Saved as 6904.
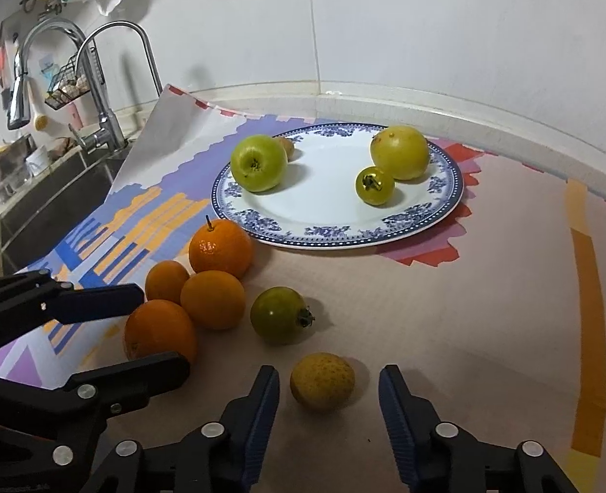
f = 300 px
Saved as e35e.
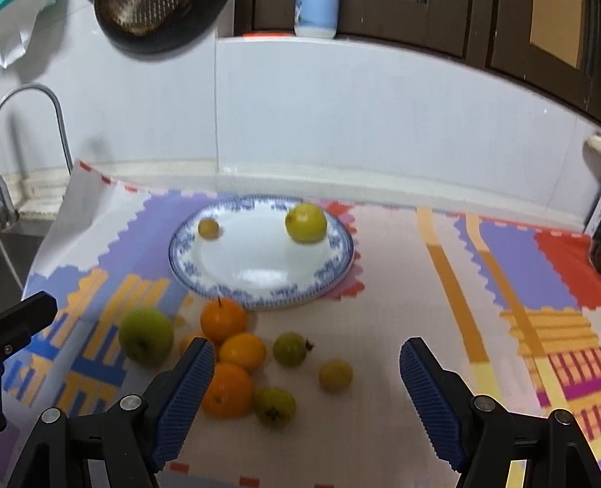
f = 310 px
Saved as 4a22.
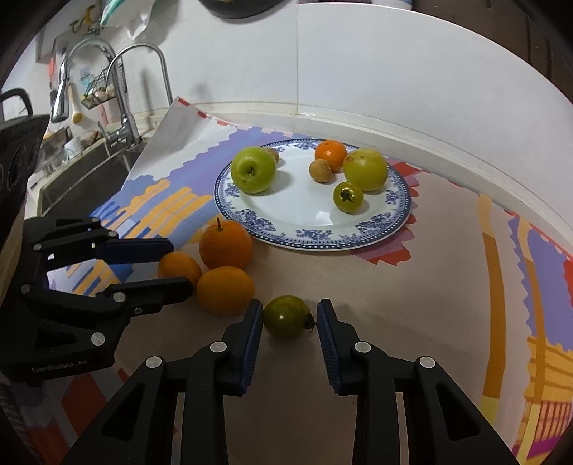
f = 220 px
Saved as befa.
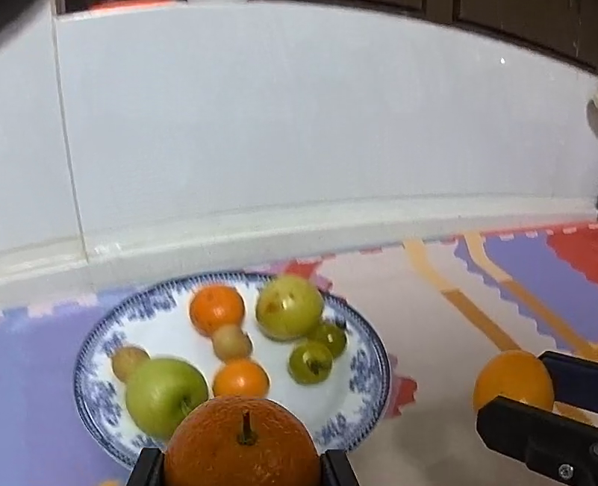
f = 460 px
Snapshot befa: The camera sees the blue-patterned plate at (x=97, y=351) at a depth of 30.0 cm.
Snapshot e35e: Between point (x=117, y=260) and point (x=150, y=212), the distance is 11.5 cm.
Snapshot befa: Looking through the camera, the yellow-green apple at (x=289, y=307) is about 31.9 cm away.
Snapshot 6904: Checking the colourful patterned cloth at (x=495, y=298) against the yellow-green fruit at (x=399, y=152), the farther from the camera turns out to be the yellow-green fruit.
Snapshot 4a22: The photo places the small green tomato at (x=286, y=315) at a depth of 11.6 cm.
